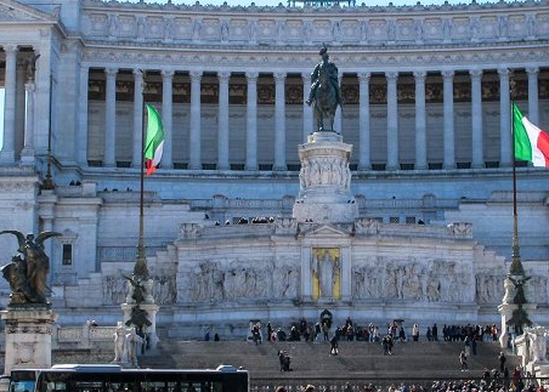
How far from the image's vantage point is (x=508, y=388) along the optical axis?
209 feet

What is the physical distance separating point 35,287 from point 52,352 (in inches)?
394

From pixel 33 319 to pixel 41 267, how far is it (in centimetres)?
207

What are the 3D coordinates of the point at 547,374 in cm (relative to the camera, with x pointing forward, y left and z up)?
(6504, -1141, -748)

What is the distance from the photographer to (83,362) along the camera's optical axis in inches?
2783

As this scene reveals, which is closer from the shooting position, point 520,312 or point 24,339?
point 24,339

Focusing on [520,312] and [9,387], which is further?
[520,312]

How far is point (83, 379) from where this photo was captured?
55449 mm

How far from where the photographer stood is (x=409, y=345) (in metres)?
73.9

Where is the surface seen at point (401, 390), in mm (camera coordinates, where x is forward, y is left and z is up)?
(60907, -4957, -7588)

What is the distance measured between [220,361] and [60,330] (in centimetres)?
762

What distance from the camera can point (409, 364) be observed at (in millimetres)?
69622

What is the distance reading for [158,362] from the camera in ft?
231

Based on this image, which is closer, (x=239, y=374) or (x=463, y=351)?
(x=239, y=374)

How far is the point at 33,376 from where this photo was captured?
55924 millimetres

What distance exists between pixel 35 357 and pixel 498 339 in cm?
2594

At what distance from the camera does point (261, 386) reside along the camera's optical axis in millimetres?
63496

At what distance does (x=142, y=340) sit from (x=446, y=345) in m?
14.3

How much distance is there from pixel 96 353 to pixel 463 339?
61.6ft

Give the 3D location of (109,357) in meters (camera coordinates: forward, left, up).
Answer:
(70.63, 7.39, -7.26)

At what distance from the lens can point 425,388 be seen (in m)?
63.0
